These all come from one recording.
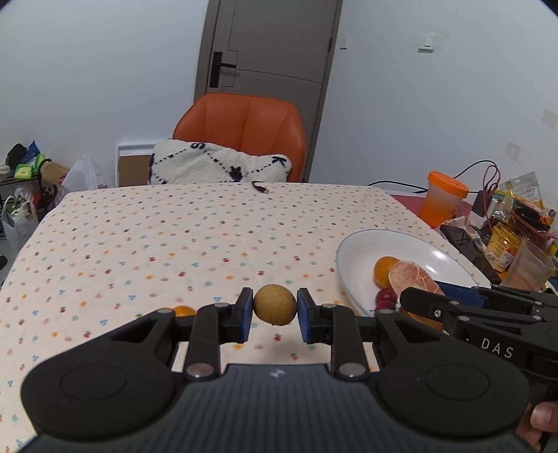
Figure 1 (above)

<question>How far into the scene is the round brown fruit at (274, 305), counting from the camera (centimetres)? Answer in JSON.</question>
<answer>{"result_cm": 14}</answer>
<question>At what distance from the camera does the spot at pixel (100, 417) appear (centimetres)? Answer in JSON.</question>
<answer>{"result_cm": 3}</answer>
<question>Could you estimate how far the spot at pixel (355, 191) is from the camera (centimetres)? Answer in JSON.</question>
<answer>{"result_cm": 58}</answer>
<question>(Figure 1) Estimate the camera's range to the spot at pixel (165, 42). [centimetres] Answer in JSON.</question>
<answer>{"result_cm": 113}</answer>
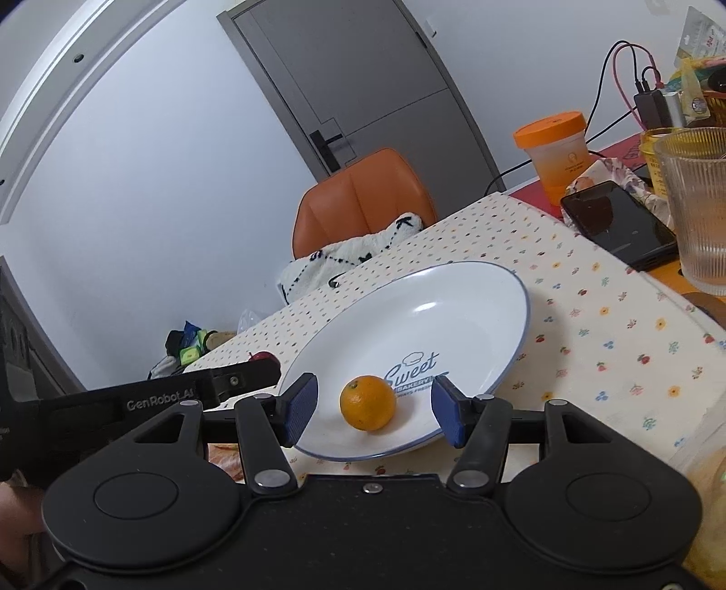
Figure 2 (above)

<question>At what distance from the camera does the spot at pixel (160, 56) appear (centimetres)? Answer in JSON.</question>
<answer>{"result_cm": 128}</answer>
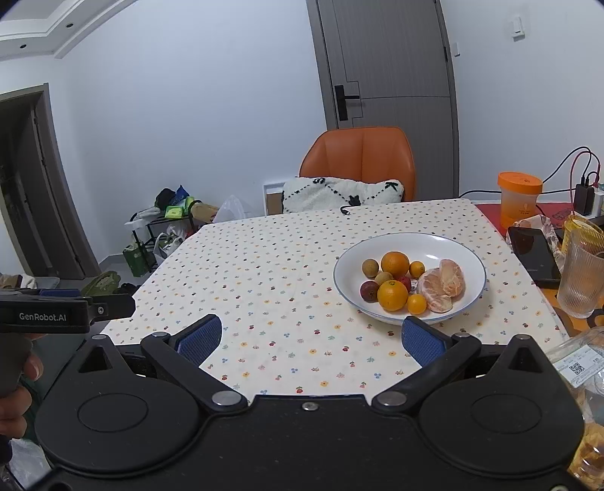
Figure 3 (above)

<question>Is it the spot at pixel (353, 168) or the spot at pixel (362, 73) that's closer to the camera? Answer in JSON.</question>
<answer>{"result": "spot at pixel (353, 168)"}</answer>
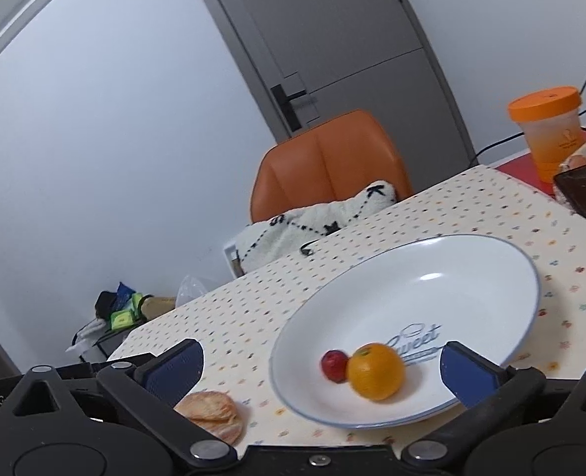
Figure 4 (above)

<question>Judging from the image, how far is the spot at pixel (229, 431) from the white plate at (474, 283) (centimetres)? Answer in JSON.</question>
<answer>{"result_cm": 23}</answer>
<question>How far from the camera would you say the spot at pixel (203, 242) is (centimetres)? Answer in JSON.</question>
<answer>{"result_cm": 192}</answer>
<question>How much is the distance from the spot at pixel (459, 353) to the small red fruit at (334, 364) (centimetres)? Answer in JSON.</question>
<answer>{"result_cm": 17}</answer>
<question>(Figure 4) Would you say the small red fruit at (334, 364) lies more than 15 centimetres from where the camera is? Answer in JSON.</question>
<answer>{"result": true}</answer>
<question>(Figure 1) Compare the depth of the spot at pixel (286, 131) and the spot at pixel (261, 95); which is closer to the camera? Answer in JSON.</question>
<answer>{"result": "spot at pixel (286, 131)"}</answer>
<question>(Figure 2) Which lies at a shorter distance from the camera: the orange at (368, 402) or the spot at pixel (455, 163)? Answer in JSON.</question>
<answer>{"result": "orange at (368, 402)"}</answer>
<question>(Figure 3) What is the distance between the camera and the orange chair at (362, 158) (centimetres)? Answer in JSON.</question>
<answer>{"result_cm": 109}</answer>
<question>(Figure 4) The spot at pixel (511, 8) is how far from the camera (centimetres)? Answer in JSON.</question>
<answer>{"result_cm": 82}</answer>
